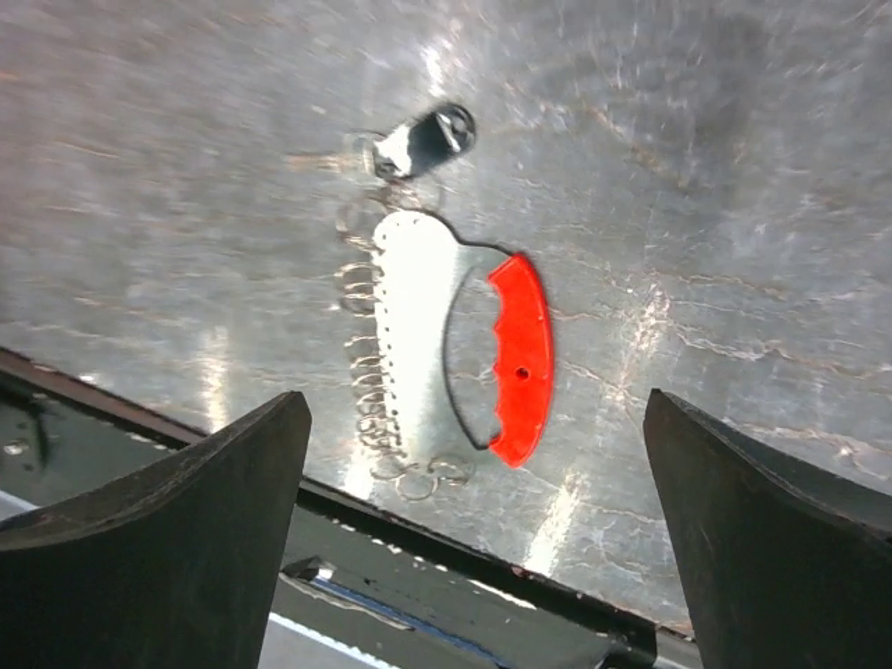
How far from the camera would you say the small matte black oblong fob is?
approximately 26.0cm
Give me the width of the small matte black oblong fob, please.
approximately 2.2cm
